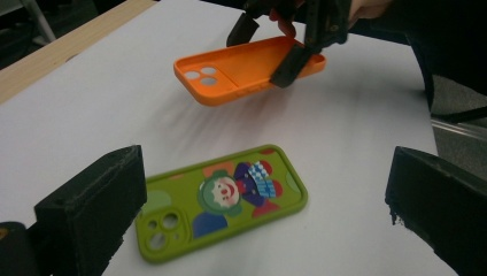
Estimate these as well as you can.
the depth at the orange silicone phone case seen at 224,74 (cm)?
25.0 cm
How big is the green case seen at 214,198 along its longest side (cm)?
14.9 cm
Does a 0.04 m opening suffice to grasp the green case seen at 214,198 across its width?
No
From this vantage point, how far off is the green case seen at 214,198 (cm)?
22.3 cm
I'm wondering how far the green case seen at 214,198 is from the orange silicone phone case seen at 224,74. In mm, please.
121 mm
